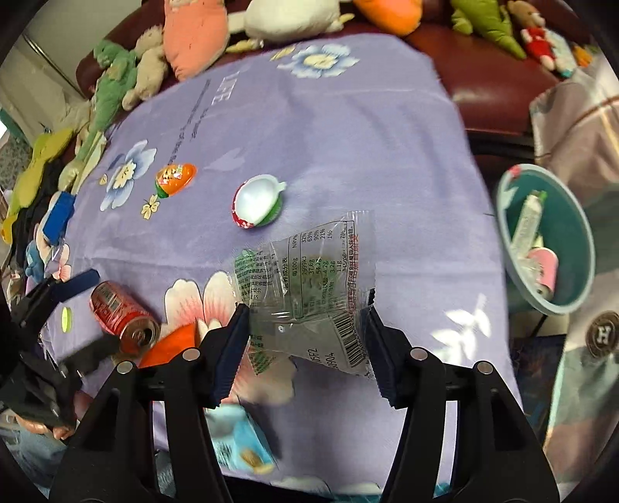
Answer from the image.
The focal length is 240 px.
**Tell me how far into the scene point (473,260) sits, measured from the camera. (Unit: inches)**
6.7

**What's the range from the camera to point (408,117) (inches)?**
9.1

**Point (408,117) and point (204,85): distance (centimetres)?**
41.2

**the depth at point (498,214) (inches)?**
9.0

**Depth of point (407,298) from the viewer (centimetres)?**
17.5

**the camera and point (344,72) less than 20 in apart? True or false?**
True.

